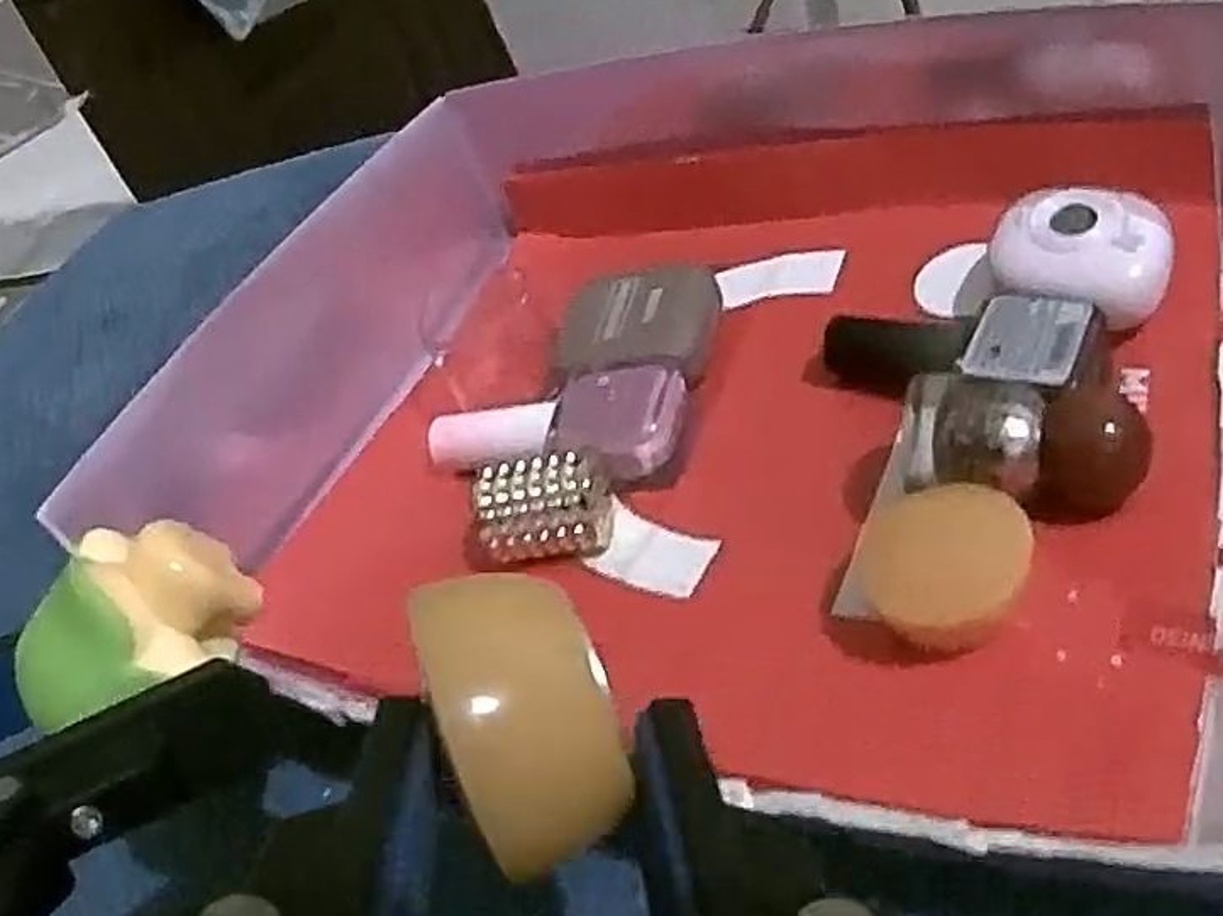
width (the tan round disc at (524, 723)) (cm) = 2.0
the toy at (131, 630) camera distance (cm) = 16.1
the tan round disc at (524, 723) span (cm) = 3.6
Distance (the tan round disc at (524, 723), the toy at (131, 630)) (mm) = 81
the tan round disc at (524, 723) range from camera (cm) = 11.2
